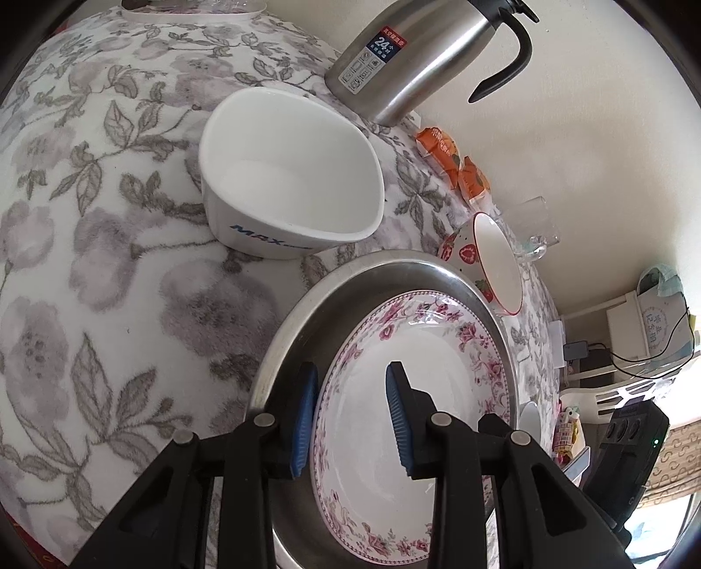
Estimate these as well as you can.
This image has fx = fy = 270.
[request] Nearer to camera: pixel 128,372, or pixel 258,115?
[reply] Pixel 128,372.
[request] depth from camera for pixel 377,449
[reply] 5.6 inches.
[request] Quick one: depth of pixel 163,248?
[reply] 5.1 inches.
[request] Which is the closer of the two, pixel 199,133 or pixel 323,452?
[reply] Pixel 323,452.
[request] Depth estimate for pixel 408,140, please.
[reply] 12.9 inches.
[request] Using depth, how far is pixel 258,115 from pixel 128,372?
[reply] 6.7 inches.
